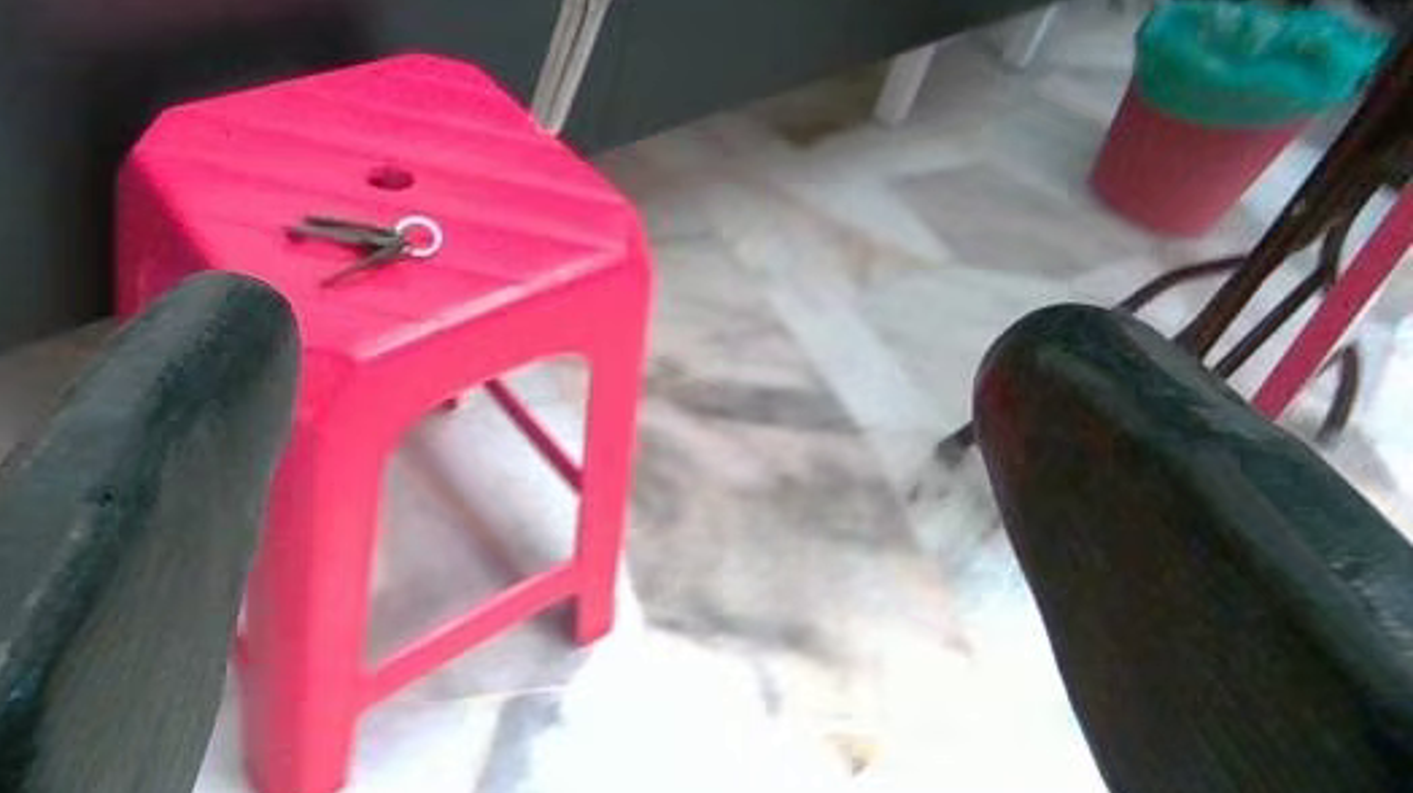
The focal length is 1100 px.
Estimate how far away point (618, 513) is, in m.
0.85
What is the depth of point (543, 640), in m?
0.95
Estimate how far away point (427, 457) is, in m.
1.07
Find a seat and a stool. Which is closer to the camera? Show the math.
Seat: pixel (1225, 594), depth ≈ 6.7 cm
Stool: pixel (540, 271), depth ≈ 64.8 cm
Depths: 6.7 < 64.8
Answer: seat
